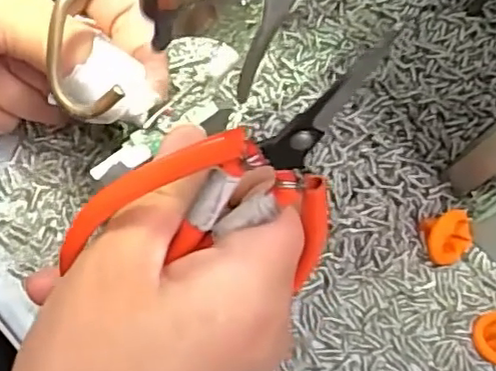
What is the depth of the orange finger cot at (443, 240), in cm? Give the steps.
Edge pixels: (441, 213), (455, 263)
Actual size ≈ 1.9 cm
Apparent size = √((455 - 441)² + (263 - 213)²) = 52 px
Focal length ≈ 610 px
Distance from the camera = focal length · actual size / apparent size = 610 · 1.9 / 52 = 22.3 cm
